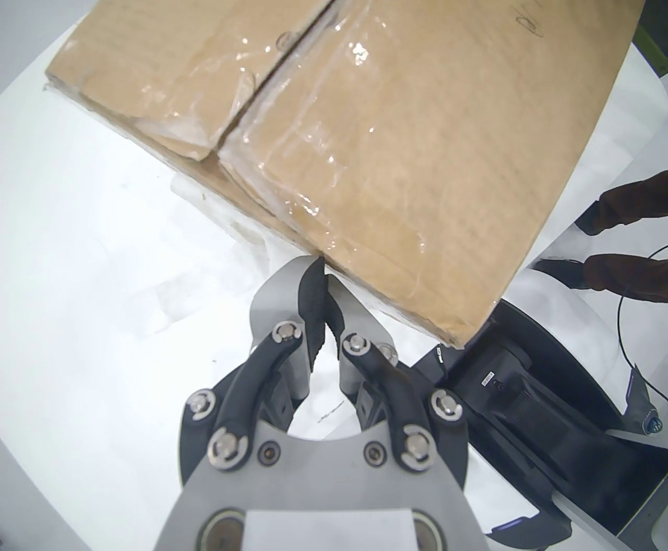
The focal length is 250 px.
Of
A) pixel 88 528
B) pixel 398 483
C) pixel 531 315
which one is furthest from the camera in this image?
pixel 531 315

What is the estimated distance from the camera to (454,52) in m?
0.101

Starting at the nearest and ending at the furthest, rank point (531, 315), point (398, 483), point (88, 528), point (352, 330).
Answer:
point (398, 483), point (352, 330), point (88, 528), point (531, 315)

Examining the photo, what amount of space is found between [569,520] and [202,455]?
89.3 cm

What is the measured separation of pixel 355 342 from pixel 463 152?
91mm

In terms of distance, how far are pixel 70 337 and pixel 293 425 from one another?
0.271 metres

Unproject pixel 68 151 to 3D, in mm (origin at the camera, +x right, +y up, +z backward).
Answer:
(-299, 148, -266)

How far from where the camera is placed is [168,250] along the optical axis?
268mm

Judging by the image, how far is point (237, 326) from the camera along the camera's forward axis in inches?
10.59

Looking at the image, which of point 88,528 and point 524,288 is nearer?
point 88,528

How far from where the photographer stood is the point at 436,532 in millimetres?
45

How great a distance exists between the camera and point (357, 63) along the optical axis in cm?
9.7

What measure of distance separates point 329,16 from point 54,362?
1.346 feet

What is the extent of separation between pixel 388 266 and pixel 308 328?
0.137ft

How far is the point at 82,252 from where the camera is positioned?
0.265 metres

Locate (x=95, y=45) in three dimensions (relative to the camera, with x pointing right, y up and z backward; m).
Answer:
(-0.106, 0.107, -0.100)

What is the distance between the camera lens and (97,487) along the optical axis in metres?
0.262

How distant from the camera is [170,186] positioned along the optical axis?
0.882ft

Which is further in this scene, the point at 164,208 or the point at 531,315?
the point at 531,315

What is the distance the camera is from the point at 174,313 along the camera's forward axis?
0.267m

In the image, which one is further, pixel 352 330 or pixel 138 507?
pixel 138 507

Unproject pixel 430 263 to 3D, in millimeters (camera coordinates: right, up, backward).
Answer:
(44, 6, -104)

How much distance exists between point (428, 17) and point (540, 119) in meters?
0.068
